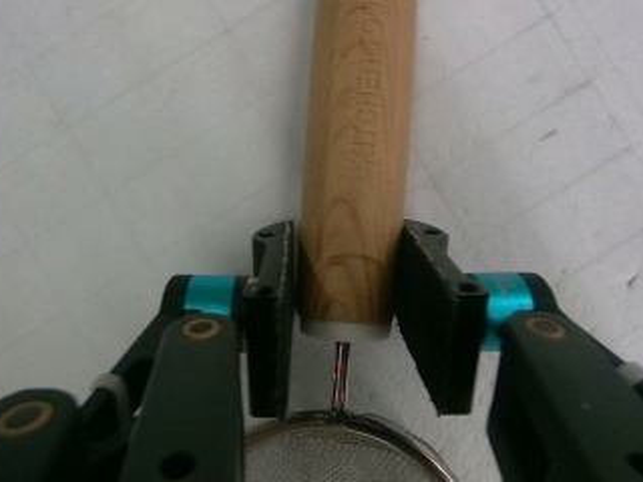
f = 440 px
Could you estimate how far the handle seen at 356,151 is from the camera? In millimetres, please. ~87 mm
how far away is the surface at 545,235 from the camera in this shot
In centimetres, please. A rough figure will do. ~11 cm
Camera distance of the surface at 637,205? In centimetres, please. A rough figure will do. ~12 cm
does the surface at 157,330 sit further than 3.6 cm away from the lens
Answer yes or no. Yes
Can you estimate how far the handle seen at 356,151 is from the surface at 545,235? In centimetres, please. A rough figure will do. ~6 cm
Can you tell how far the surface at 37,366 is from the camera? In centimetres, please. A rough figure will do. ~11 cm
